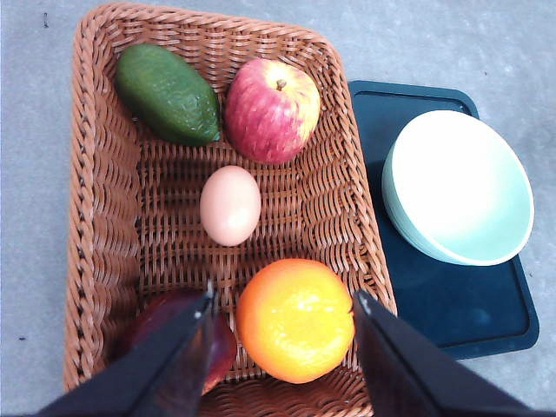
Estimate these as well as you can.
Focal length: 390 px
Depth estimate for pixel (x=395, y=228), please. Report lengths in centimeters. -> 36.8
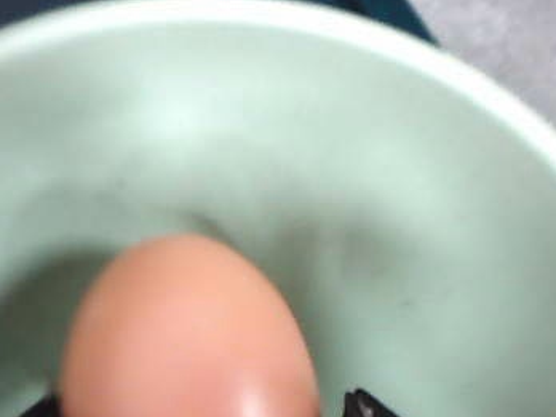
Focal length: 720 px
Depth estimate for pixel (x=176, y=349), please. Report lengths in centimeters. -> 10.3
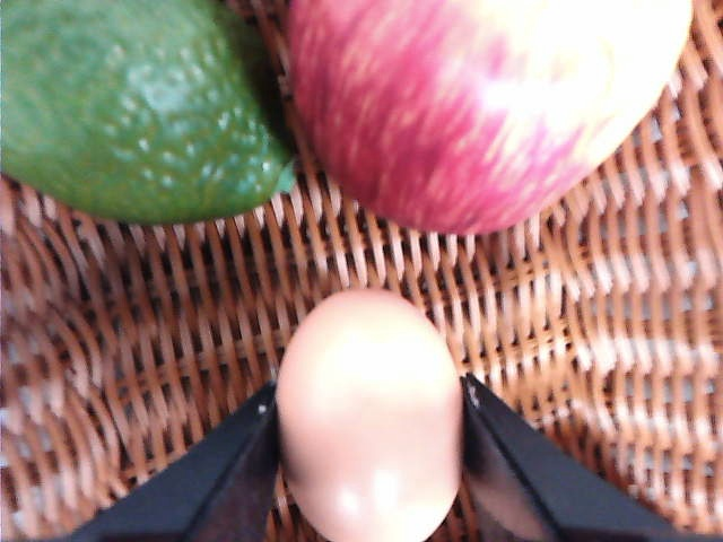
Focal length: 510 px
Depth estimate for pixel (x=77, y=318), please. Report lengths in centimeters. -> 13.0
